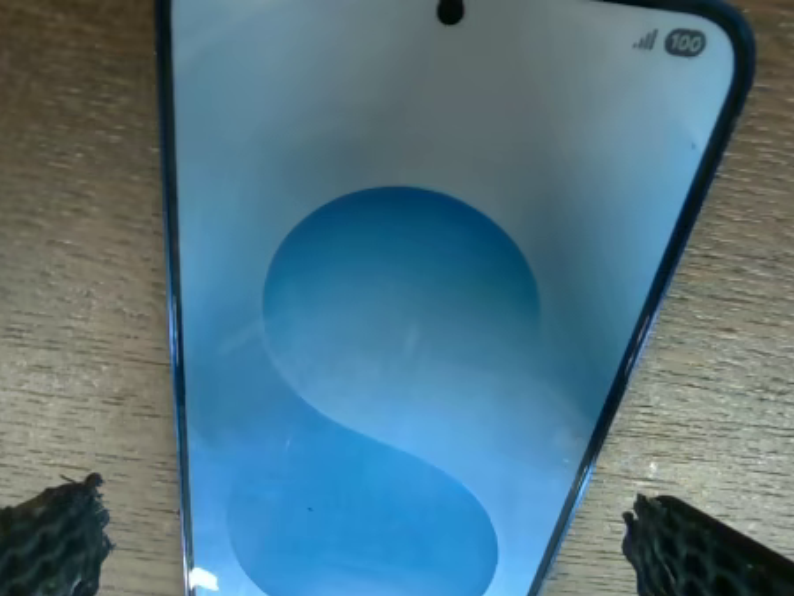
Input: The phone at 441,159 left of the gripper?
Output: No.
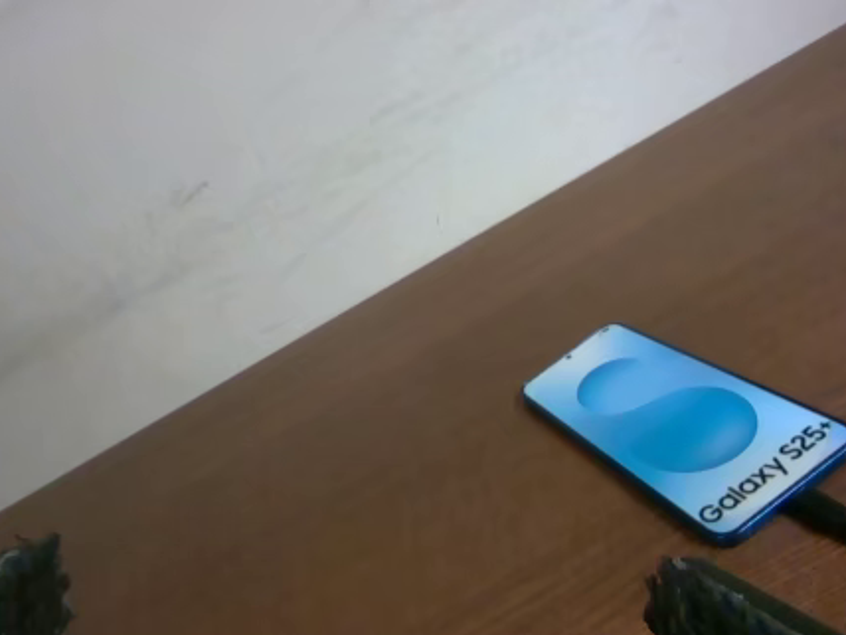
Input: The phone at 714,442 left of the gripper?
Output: No.
